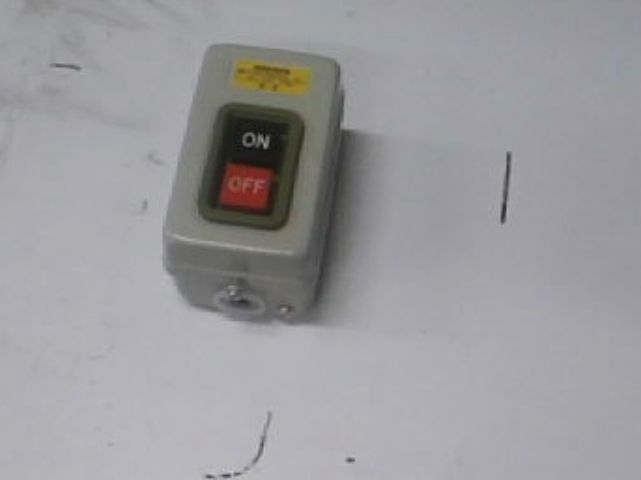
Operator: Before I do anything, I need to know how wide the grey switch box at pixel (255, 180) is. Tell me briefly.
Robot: Width-wise, the grey switch box at pixel (255, 180) comes in at 5.9 cm.
